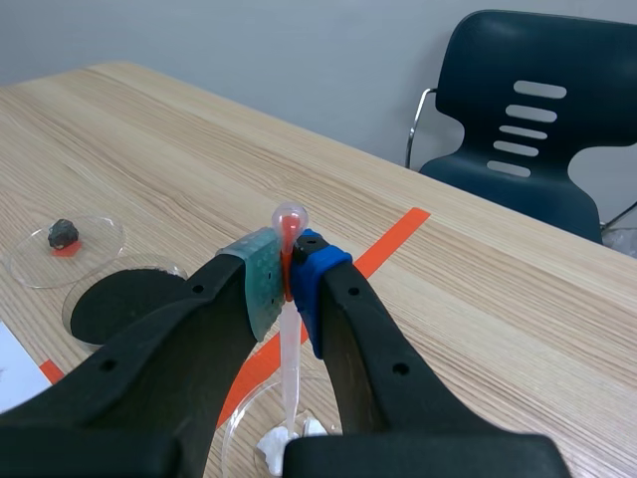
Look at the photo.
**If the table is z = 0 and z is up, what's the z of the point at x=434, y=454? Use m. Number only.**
0.195

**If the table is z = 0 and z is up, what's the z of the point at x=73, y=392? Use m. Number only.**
0.183

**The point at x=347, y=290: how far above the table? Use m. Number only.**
0.172

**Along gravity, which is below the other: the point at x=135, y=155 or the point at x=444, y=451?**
point at x=135, y=155

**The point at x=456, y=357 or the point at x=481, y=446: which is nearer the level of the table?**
point at x=456, y=357

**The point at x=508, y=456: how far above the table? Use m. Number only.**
0.195

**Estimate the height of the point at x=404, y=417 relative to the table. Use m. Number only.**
0.184

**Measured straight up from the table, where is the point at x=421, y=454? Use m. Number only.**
0.195

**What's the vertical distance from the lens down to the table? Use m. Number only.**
0.240

